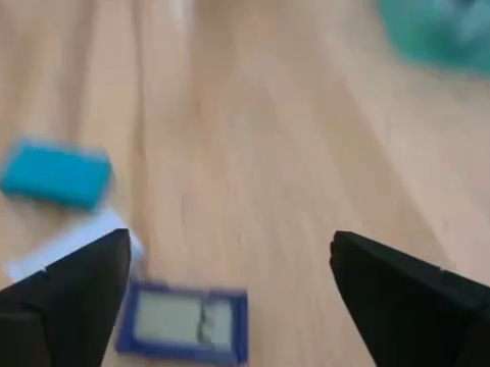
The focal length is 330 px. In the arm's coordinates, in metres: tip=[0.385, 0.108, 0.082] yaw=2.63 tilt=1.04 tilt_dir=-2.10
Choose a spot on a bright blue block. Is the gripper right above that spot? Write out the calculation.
Bright blue block: pixel (50, 172)
Where the gripper would land: (214, 314)
Gap right in the picture ≈ -0.100 m
Gap up in the picture ≈ 0.079 m
Picture right, in the arm's axes = (cos(yaw), sin(yaw)) = (cos(2.63), sin(2.63)) = (-0.872, 0.490)
Picture up, in the arm's axes = (-sin(yaw), cos(yaw)) = (-0.490, -0.872)
Move = gap right × picture right + gap up × picture up = -0.100 × (-0.872, 0.490) + 0.079 × (-0.490, -0.872) = (0.048, -0.118) m
New position = tip + move = (0.385, 0.108) + (0.048, -0.118) = (0.433, -0.010) m
Distance to move = √(0.048² + (-0.118)²) = 0.127 m
Lined up (within 0.02 m)? 0.127 ≥ 0.02, so no
